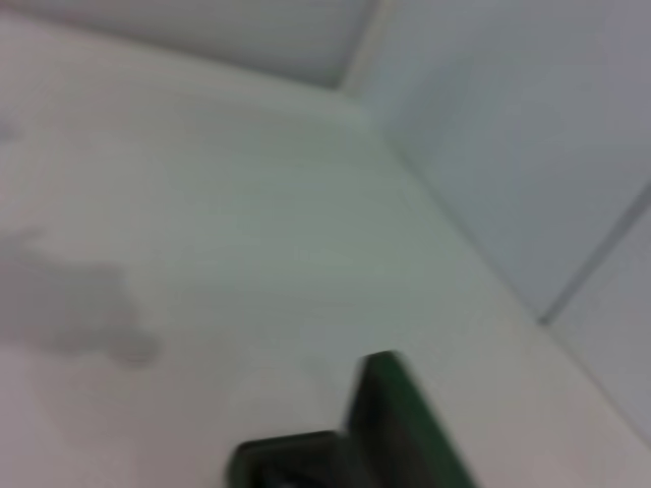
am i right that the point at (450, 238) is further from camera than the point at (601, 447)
yep
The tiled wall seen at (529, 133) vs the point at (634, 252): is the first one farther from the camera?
yep
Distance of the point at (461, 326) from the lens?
It's roughly 47.3 cm from the lens.
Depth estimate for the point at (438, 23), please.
About 58.6 cm from the camera.
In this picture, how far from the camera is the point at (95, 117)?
50.9 cm.
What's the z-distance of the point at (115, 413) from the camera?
30.6 cm from the camera.
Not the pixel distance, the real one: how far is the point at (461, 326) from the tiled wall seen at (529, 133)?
Best guess: 16.7 cm.
